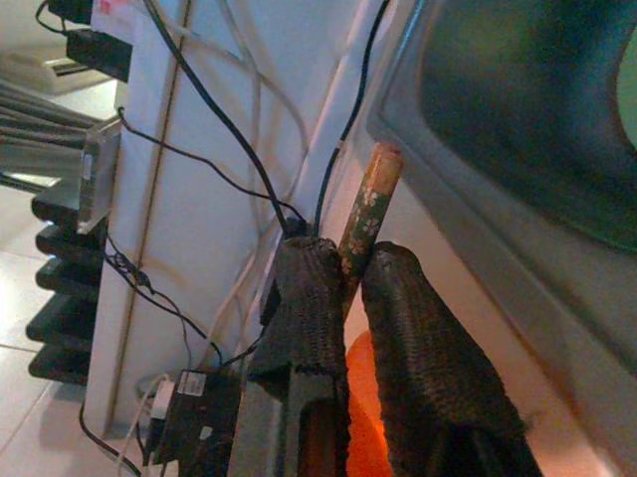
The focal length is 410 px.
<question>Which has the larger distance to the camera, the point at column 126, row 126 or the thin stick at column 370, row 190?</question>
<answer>Comparing how far the point at column 126, row 126 and the thin stick at column 370, row 190 are from the camera, the farther is the point at column 126, row 126.</answer>
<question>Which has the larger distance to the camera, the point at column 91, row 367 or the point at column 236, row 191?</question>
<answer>Comparing how far the point at column 91, row 367 and the point at column 236, row 191 are from the camera, the farther is the point at column 91, row 367.</answer>
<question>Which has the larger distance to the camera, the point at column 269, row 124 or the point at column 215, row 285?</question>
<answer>Comparing how far the point at column 269, row 124 and the point at column 215, row 285 are from the camera, the farther is the point at column 215, row 285.</answer>
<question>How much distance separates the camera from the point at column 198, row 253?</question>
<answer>Measured from the camera, the point at column 198, row 253 is 506mm away.</answer>
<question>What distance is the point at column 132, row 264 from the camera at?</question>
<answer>From the look of it, the point at column 132, row 264 is 457mm from the camera.</answer>
